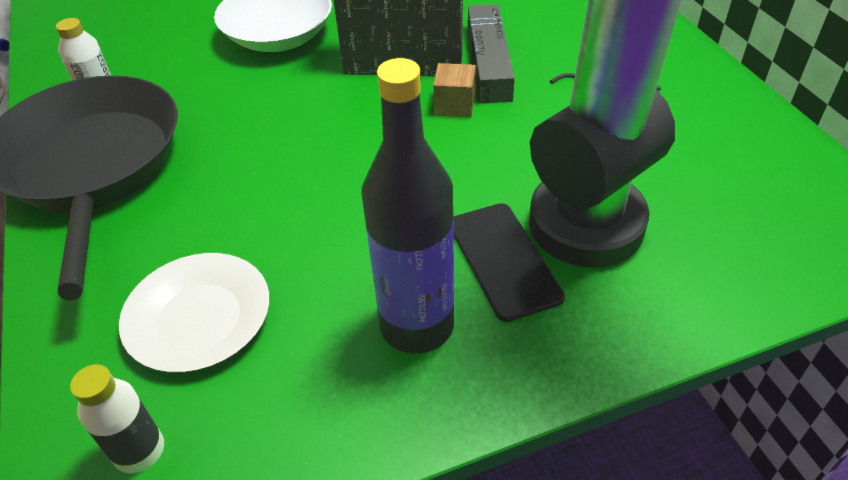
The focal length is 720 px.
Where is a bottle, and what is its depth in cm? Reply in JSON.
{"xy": [409, 221], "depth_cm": 57.1}
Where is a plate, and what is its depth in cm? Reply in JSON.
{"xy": [194, 312], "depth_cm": 74.7}
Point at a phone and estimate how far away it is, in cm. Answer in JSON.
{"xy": [506, 263], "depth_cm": 77.1}
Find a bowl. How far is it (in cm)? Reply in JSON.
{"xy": [271, 22], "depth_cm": 113.0}
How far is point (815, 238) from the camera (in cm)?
79.1
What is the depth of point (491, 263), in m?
0.77
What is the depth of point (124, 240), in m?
0.83
